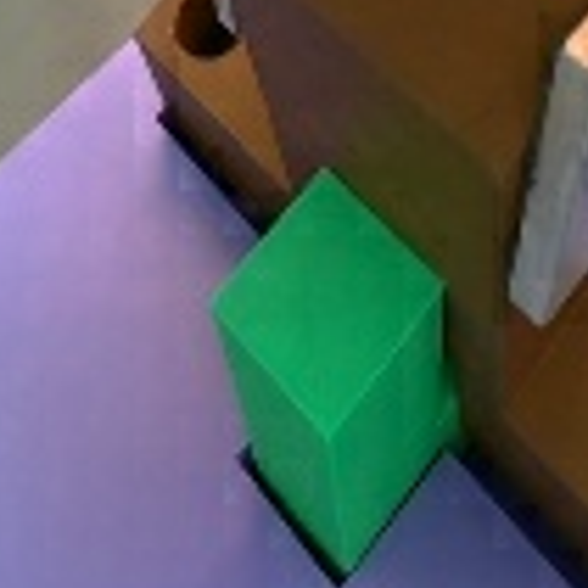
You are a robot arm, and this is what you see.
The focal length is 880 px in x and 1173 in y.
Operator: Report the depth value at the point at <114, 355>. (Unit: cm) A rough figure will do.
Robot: I'd estimate 22 centimeters.
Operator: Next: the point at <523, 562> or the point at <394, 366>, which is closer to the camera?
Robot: The nearer one is the point at <394, 366>.
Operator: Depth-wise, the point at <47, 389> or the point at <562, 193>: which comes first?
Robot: The point at <562, 193>, I think.
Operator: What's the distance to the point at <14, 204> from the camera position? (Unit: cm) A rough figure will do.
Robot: Close to 24 centimeters.
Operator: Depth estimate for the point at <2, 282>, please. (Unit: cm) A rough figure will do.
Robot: It's about 23 centimeters away.
